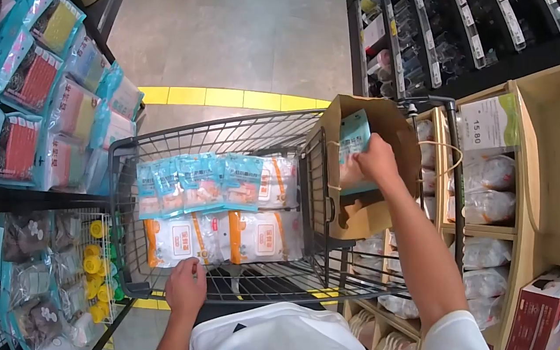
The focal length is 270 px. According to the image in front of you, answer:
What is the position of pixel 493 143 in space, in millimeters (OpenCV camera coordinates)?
(557, -96, 538)

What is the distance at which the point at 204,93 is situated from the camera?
1301 mm

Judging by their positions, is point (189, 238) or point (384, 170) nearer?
point (384, 170)

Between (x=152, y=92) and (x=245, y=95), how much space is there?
49.0 centimetres

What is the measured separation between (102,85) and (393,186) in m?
0.926

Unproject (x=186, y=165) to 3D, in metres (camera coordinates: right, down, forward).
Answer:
(-0.266, -0.031, 0.737)

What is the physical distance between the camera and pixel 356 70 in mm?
1451

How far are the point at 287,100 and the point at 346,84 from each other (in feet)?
1.272

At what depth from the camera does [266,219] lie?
0.832 metres

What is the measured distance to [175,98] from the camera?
1253mm

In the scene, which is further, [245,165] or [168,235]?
[245,165]

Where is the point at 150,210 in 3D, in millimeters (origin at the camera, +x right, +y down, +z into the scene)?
(-375, 97, 707)

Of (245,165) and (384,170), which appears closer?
(384,170)

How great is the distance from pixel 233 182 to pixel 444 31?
0.997m

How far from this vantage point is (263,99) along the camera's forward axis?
1363 mm

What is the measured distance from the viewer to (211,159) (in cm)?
78.1

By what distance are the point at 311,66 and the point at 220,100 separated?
0.559 m

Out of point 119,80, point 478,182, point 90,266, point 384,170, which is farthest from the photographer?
point 119,80

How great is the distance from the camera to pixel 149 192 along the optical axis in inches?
27.84

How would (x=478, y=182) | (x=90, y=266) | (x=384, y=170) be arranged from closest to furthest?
(x=384, y=170) < (x=478, y=182) < (x=90, y=266)

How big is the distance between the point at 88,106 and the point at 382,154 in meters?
0.779

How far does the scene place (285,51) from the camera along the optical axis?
142.7cm

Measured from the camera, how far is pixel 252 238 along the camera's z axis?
2.658 feet
